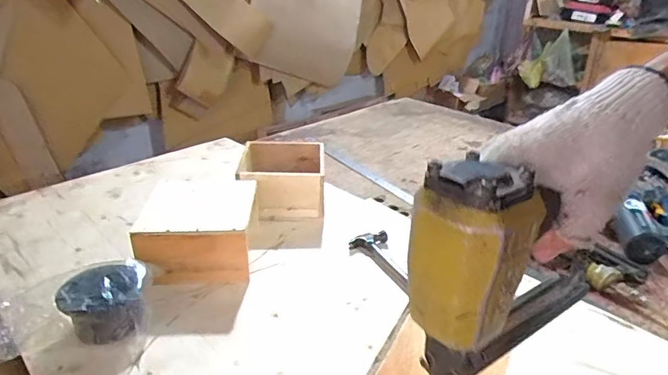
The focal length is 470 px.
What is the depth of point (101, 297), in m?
0.584
